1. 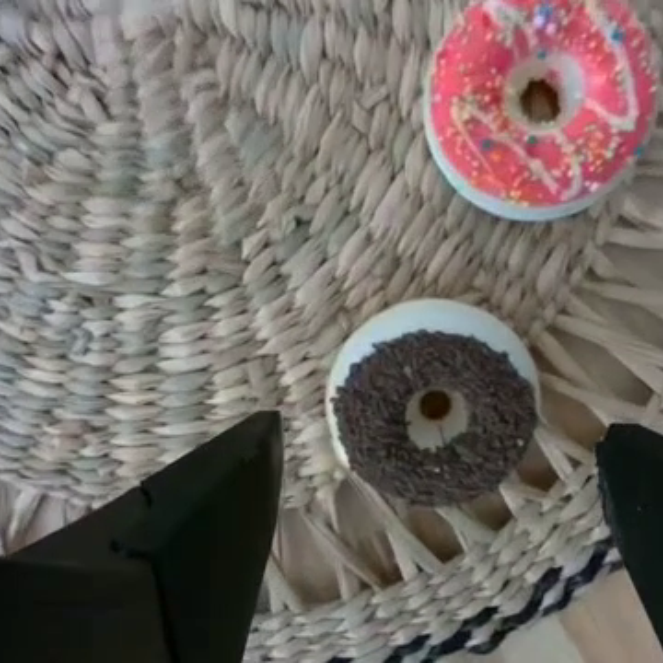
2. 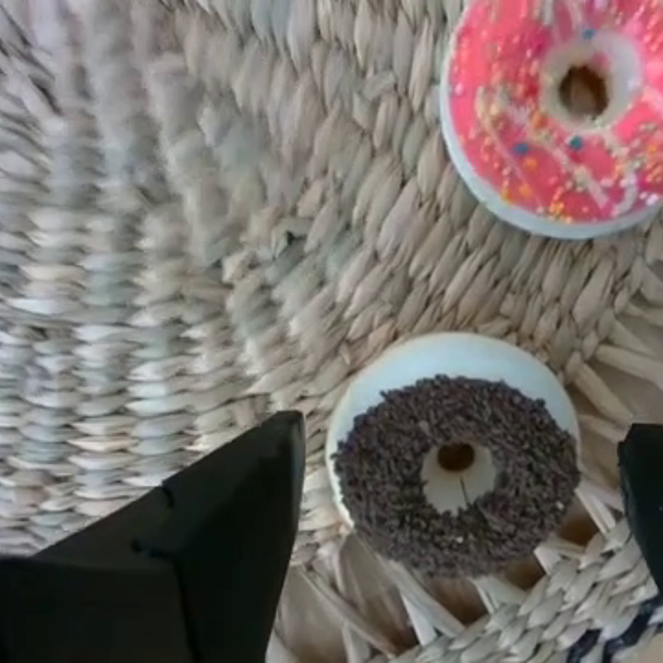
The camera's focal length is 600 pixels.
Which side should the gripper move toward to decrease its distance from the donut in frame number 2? Right
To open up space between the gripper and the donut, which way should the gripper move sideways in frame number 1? Left
